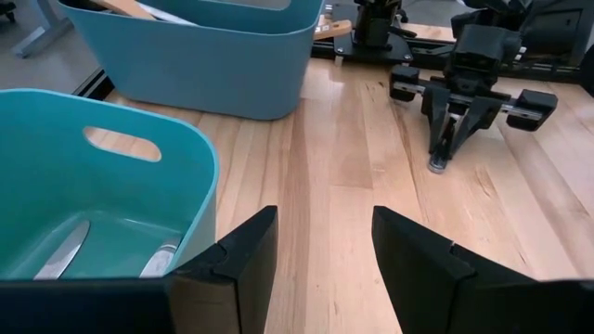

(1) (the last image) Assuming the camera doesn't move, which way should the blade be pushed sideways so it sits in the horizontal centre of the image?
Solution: right
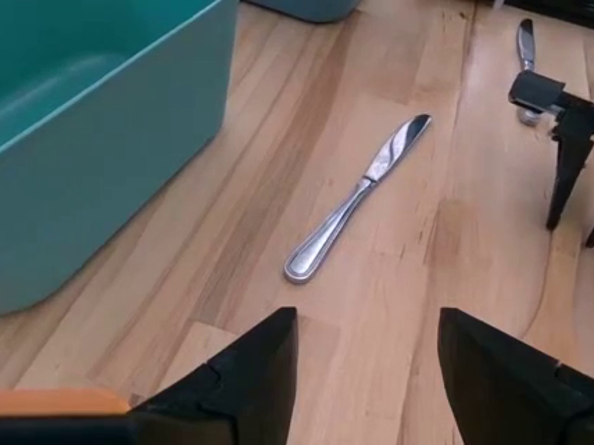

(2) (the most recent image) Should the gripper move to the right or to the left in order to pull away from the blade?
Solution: left
